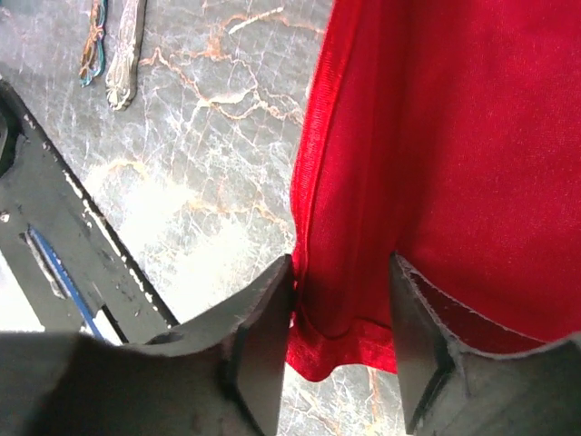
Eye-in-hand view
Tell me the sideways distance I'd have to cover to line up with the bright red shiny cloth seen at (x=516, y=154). 5.8 centimeters to the right
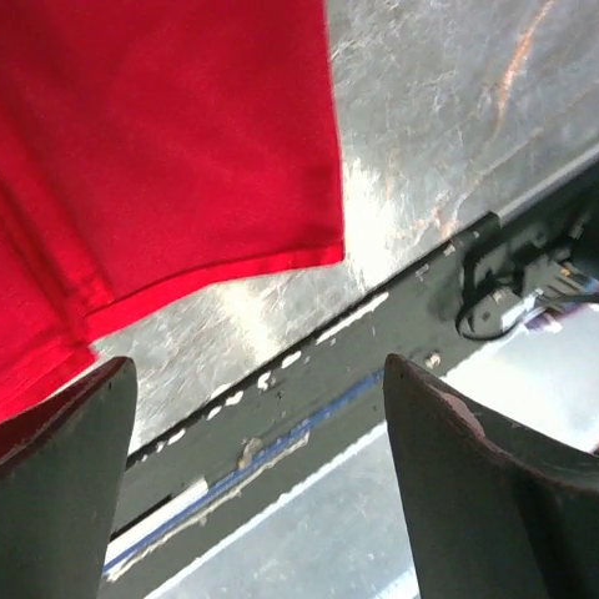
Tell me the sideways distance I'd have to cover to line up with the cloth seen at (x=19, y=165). 6.6 centimeters to the left
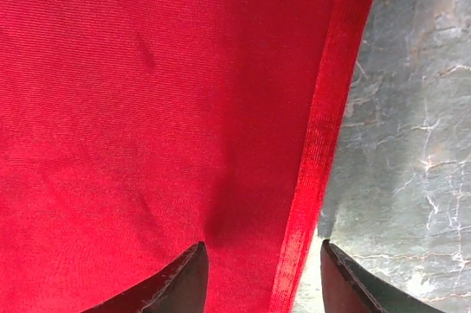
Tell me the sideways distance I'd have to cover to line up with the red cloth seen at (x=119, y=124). 4.7 centimeters to the left
